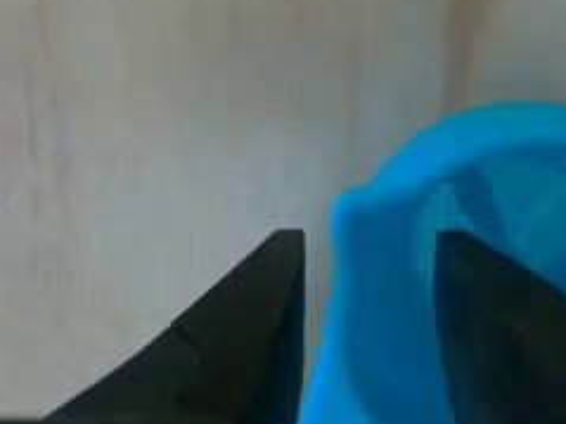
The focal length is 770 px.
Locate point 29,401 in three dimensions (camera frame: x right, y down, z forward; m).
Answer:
(-0.054, 0.040, 0.170)

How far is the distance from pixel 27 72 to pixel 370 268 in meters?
0.073

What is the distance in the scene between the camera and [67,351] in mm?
165

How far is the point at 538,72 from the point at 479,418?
2.82 inches

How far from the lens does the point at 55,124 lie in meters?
0.145

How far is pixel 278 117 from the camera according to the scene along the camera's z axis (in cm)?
14.2

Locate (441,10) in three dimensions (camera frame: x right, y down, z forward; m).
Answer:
(0.028, -0.036, 0.132)

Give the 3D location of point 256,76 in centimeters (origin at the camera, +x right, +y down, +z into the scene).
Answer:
(-0.5, -2.5, 13.9)

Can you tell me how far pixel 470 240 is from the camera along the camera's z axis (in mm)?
103

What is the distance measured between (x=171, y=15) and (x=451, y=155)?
0.181 feet

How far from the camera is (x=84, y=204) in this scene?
0.151m

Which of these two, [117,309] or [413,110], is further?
[117,309]

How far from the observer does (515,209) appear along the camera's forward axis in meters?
0.139

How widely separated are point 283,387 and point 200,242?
7.5 centimetres

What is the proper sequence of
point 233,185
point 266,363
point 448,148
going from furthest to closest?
point 233,185
point 448,148
point 266,363

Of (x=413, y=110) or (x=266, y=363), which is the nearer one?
(x=266, y=363)

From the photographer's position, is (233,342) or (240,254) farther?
(240,254)

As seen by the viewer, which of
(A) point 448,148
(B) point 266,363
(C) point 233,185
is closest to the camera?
(B) point 266,363

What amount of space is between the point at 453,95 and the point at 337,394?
57mm

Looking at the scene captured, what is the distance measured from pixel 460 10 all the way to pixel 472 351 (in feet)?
0.221

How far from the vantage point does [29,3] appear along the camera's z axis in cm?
13.6

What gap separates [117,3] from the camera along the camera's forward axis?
135 millimetres

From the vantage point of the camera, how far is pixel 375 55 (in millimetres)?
136
